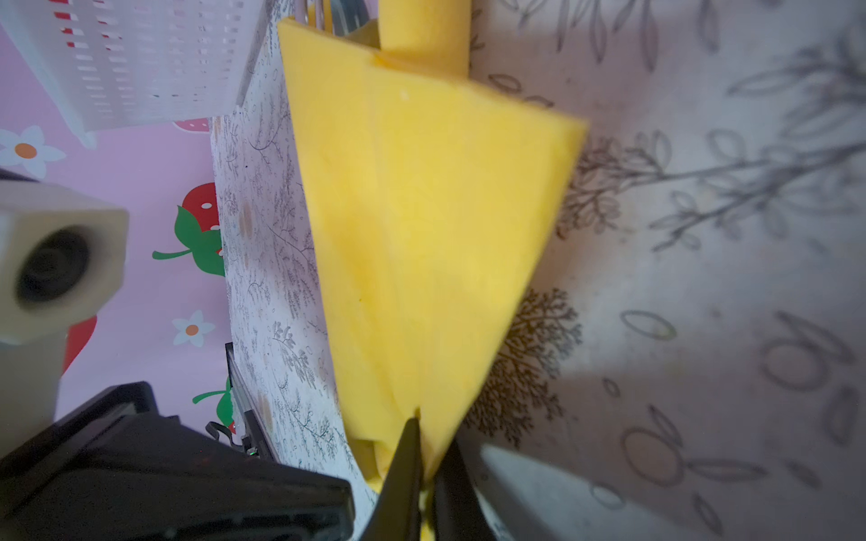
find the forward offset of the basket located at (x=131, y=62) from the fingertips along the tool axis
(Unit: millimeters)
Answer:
157 millimeters more.
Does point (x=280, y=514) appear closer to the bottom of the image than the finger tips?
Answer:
Yes.
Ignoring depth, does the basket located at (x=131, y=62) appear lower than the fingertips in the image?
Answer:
No.
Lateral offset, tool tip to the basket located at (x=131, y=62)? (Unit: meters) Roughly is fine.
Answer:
That's 0.18 meters left.
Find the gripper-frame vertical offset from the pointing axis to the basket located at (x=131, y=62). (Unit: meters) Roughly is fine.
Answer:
You'd move 0.11 meters up.
